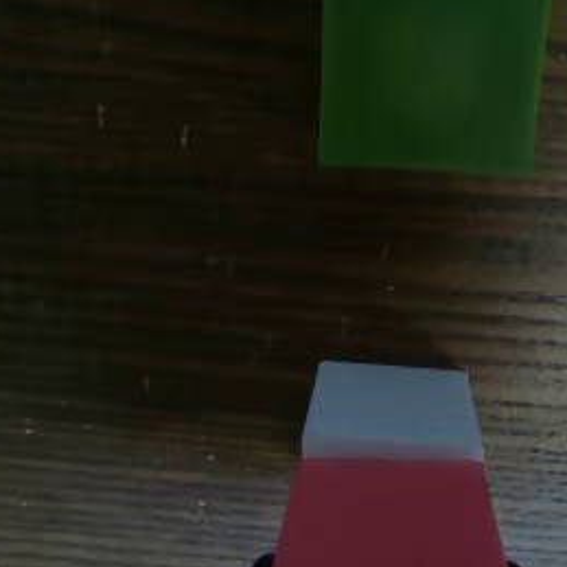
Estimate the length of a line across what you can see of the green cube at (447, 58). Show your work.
Real size: about 2.6 cm
Opposite edges: (322, 56), (543, 61)
Size in pixels = sqrt((543 - 322)^2 + (61 - 56)^2) = 221 px
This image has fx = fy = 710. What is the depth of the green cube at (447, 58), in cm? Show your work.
Depth = focal length * real size / size in pixels = 710 * 2.6 / 221 = 8.4 cm
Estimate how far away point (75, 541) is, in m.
0.14
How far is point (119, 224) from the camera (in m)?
0.12
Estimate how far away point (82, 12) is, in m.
0.10
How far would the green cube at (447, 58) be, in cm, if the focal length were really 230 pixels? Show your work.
Depth = focal length * real size / size in pixels = 230 * 2.6 / 221 = 2.7 cm
